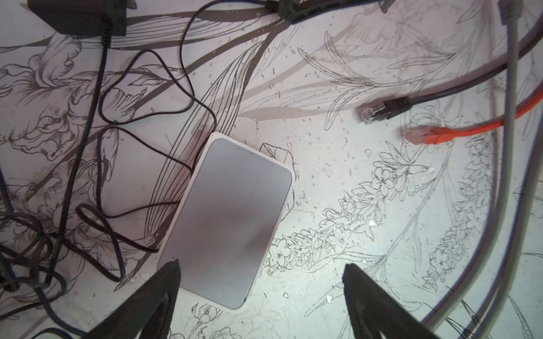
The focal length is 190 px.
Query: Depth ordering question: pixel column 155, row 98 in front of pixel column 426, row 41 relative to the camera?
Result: Yes
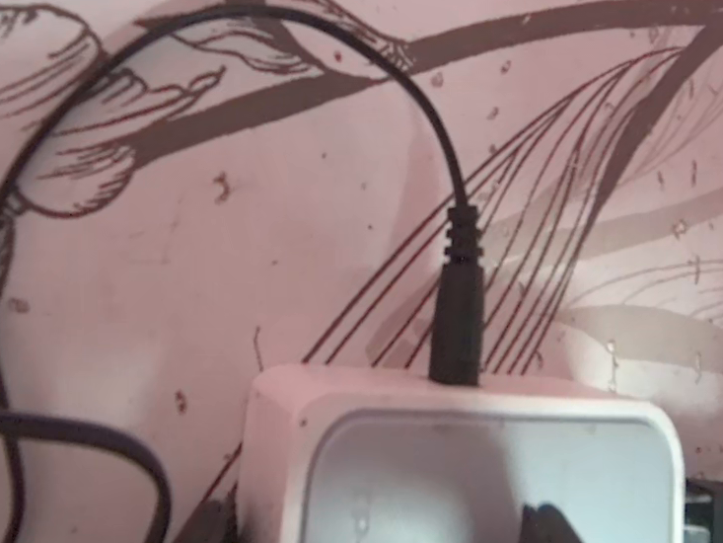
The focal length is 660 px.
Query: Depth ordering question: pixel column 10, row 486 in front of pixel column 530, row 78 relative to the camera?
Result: Yes
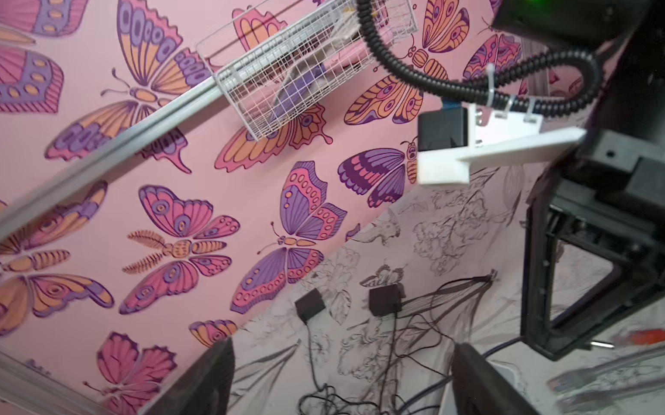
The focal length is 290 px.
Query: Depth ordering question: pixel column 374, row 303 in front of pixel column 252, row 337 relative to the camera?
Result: Yes
